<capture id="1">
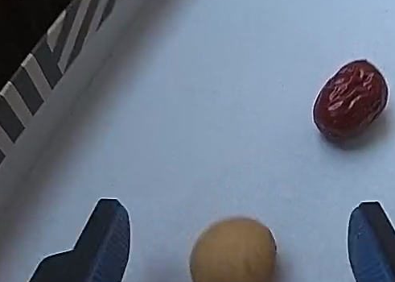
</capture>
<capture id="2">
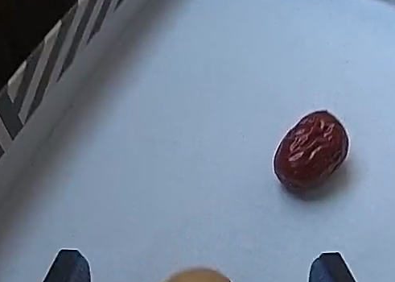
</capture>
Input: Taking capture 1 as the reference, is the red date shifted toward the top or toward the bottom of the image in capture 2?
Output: toward the bottom
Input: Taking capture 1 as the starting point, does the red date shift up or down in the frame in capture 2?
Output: down
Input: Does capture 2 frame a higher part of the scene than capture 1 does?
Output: yes
